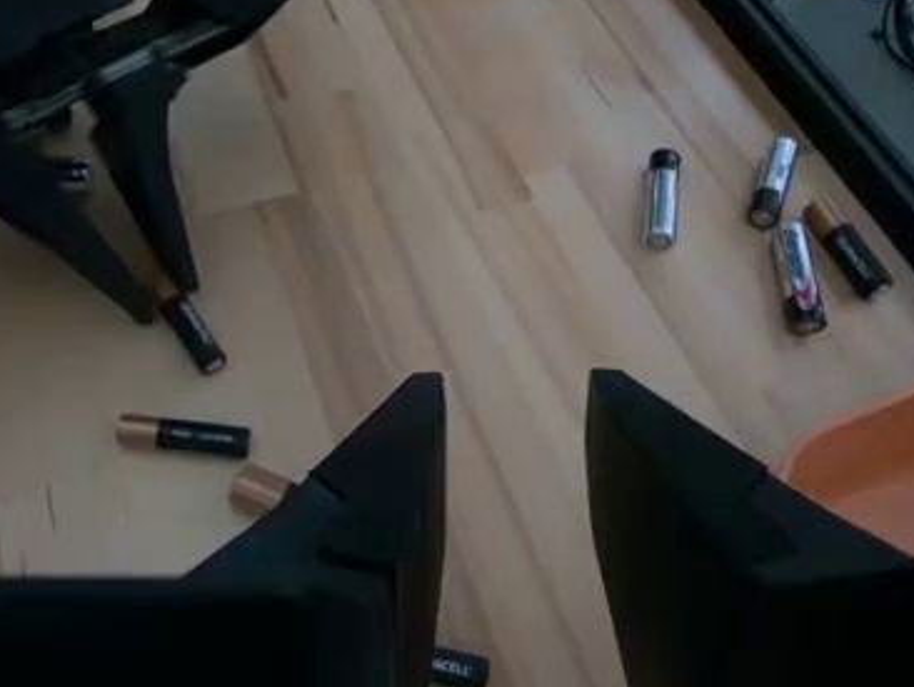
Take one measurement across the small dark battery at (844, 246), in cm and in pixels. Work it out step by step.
Actual span ≈ 4.7 cm
Endpoints: (813, 204), (879, 292)
Span in the image = √((879 − 813)² + (292 − 204)²) = 110 px
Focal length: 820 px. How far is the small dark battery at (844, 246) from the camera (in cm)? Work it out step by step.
Depth = focal length × actual span ÷ span in the image = 820 × 4.7 ÷ 110 = 35.0 cm
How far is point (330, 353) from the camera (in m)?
0.298
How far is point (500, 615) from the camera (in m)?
0.258
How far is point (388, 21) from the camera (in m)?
0.401
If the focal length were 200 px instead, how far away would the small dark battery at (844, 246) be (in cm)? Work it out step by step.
Depth = focal length × actual span ÷ span in the image = 200 × 4.7 ÷ 110 = 8.5 cm
